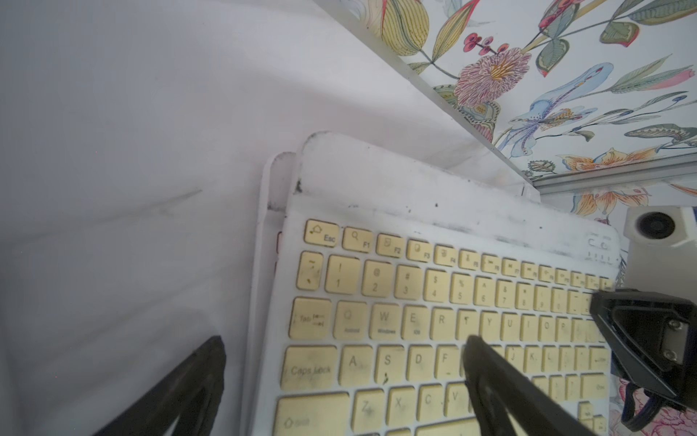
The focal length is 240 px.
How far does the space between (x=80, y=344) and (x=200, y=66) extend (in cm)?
10.1

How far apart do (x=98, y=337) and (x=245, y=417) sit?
5.6 centimetres

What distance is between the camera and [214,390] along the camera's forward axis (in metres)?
0.088

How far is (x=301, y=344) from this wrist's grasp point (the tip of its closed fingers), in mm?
18

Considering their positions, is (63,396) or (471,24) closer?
(63,396)

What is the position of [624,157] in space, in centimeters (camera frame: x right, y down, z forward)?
(56.6, -10.4, 49.3)

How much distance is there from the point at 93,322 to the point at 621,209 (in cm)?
82.2

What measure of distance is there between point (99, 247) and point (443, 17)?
27.9 cm

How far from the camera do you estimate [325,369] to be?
93 mm

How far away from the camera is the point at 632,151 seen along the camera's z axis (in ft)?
1.537

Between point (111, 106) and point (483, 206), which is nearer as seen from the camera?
point (111, 106)

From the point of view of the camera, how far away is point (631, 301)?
16.4 cm

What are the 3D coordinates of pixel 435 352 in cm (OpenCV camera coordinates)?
(4.2, 6.1, 11.4)

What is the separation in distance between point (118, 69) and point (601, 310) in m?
0.288

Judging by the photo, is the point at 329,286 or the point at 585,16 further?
the point at 585,16

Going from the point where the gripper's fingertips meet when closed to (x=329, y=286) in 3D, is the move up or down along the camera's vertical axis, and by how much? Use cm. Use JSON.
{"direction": "up", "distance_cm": 2.3}

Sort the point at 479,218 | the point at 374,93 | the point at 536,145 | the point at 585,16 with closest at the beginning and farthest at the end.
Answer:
the point at 479,218
the point at 374,93
the point at 585,16
the point at 536,145

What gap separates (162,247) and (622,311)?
0.270 m

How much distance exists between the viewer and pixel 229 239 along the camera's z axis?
0.104 metres

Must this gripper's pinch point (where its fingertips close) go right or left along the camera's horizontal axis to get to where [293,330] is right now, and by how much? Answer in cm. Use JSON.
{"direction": "left", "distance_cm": 1.9}

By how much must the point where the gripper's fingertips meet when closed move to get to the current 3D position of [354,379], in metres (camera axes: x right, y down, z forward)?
(0.004, 0.012, 0.001)

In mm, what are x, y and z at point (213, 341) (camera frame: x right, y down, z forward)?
(-48, 44, 89)

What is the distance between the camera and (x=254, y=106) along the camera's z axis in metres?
0.118

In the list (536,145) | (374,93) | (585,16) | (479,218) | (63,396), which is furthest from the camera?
(536,145)

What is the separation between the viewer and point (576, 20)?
23.0cm

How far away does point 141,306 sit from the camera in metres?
0.083

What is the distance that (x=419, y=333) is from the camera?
0.111m
